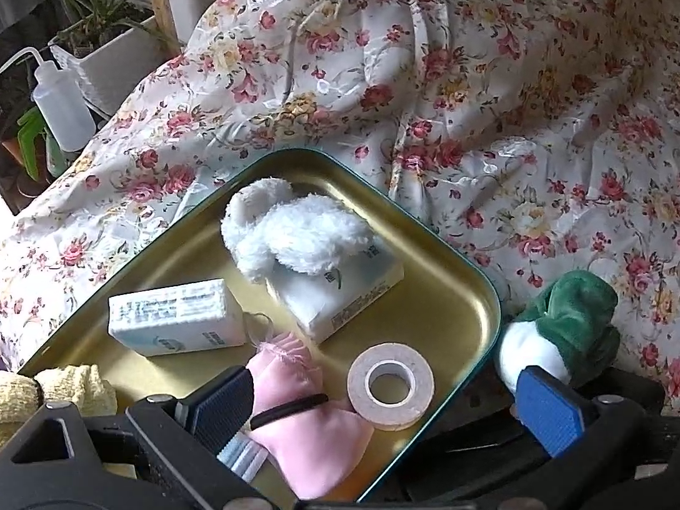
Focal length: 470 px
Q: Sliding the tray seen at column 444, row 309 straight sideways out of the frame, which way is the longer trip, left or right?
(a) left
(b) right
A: a
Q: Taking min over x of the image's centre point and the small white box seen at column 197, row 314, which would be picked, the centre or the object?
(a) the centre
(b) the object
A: b
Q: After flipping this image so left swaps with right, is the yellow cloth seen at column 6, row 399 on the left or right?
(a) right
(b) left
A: a
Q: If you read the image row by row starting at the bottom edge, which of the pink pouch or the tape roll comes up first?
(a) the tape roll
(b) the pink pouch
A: b
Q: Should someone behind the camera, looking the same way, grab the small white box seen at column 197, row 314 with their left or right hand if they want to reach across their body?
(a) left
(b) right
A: b
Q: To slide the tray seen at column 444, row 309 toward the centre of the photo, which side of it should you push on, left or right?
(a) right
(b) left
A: a
